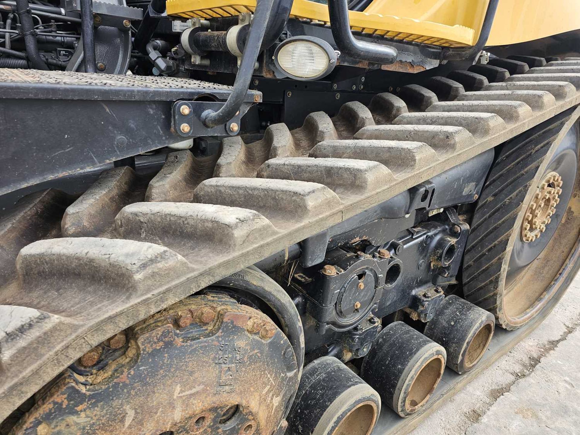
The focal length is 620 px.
Please tell me the depth of the round headlamp near (305, 58) as seen from the camera. -> roughly 1.37 m
The metal bracket near (194, 119) is less than 3 m from camera, true? Return a boolean. -> true
depth check: the track tread block near (193, 227) vs the idler wheel near (404, 367), which is farther -> the idler wheel
What's the distance to the rusty wheel hub near (542, 207) from the camera position? -> roughly 2.30 m
how far away is the spot at (236, 256) from the camera in this shot -> roughly 1.10 m
Let me know the depth of the spot at (211, 355). -> roughly 1.21 m
